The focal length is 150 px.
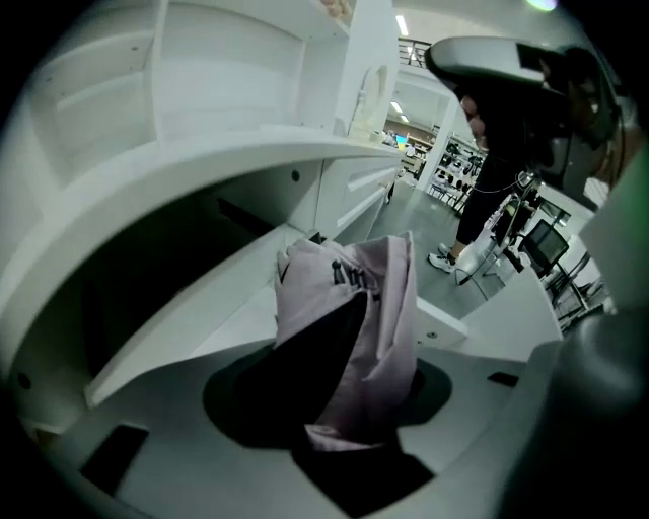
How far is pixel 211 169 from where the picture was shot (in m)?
0.062

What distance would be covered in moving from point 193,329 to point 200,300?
0.147 feet

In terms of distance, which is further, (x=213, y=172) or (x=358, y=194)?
(x=358, y=194)

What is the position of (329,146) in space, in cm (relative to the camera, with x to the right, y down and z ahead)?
(0.4, -12.1, 13.9)

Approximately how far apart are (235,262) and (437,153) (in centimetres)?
391.2

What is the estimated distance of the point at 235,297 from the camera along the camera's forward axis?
0.644 feet

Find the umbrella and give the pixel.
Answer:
(354, 304)

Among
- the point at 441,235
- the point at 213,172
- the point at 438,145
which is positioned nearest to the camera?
the point at 213,172

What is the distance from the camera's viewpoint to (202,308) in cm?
14.9

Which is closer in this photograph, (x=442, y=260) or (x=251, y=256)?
(x=251, y=256)

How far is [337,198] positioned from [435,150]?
3.776 metres

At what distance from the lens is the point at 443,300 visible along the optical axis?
95.6 centimetres

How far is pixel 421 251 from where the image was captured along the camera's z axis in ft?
4.327

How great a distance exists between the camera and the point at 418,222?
5.653 feet

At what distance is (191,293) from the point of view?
13.2 centimetres

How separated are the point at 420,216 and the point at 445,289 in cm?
124.5

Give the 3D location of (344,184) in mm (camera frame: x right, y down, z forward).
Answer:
(29, -120, 224)

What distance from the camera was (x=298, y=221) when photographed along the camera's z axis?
0.770 feet
